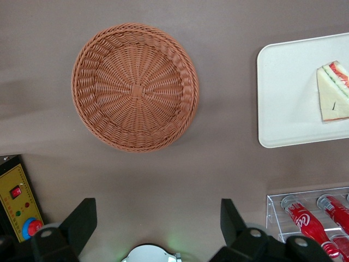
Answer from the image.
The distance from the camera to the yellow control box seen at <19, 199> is five hundred sixty-eight millimetres.
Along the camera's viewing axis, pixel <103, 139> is five hundred twenty-two millimetres out.
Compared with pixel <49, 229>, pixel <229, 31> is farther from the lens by three hundred eighty-four millimetres.
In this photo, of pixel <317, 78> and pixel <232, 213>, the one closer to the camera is pixel <232, 213>.
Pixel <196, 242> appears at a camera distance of six hundred ninety-six millimetres.
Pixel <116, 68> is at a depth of five hundred four millimetres.
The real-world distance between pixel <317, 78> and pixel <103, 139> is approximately five hundred fifty-four millimetres.
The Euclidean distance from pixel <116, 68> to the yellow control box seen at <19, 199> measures four hundred forty-two millimetres.
